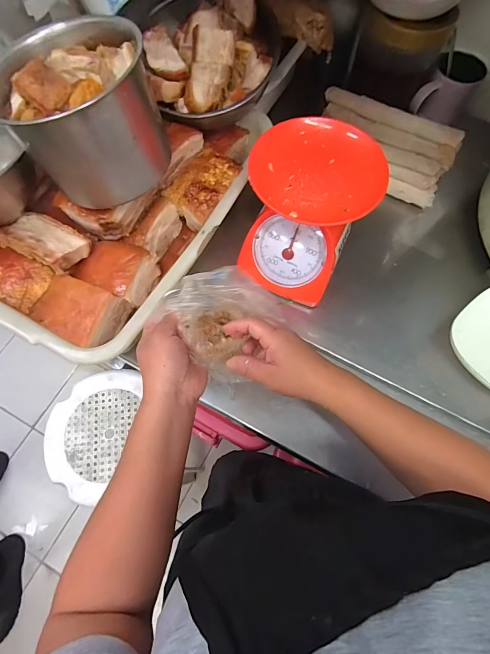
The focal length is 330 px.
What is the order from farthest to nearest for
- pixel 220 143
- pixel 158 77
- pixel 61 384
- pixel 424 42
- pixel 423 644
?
1. pixel 61 384
2. pixel 424 42
3. pixel 220 143
4. pixel 158 77
5. pixel 423 644

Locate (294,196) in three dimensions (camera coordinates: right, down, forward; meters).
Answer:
(0.060, -0.159, 0.406)

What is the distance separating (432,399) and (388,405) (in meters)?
0.195

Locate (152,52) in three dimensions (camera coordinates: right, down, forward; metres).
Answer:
(-0.106, -0.315, 0.382)

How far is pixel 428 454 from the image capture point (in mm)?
288

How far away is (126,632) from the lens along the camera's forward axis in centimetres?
25.3

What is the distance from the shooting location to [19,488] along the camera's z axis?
116.2 centimetres

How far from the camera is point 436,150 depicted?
0.537 metres

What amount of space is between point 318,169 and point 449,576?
0.414 metres

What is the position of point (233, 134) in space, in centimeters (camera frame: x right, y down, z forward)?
(-1.7, -28.2, 48.8)

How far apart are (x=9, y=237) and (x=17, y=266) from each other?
34mm

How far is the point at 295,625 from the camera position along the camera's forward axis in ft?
0.563

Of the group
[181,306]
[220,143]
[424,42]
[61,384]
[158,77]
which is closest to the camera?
[181,306]

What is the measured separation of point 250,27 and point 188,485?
3.902 feet

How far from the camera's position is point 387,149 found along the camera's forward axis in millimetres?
556

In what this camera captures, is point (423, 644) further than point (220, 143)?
No

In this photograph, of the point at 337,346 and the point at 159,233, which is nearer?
the point at 159,233

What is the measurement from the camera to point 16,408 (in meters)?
1.228

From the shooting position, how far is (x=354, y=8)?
58.1 cm

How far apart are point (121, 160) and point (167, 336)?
0.619 ft

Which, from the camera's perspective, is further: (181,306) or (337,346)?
(337,346)

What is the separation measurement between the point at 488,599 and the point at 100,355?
35.1 cm

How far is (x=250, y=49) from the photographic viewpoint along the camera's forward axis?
42.3 cm
